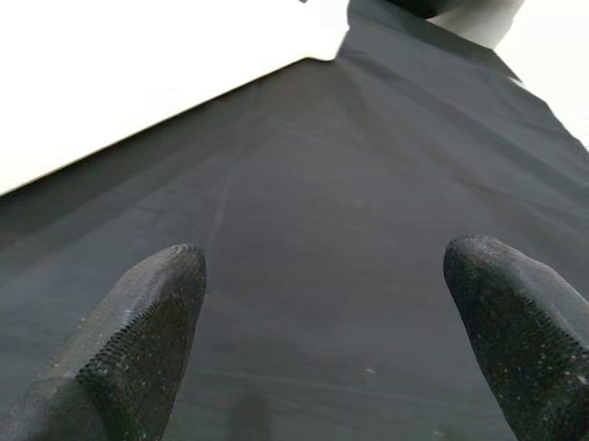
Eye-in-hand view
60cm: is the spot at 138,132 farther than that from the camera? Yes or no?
No
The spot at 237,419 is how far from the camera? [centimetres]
14.6cm
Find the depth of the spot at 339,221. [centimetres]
24.2cm
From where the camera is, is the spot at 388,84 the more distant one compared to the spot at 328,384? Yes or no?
Yes
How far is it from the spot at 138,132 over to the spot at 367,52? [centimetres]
35.0cm
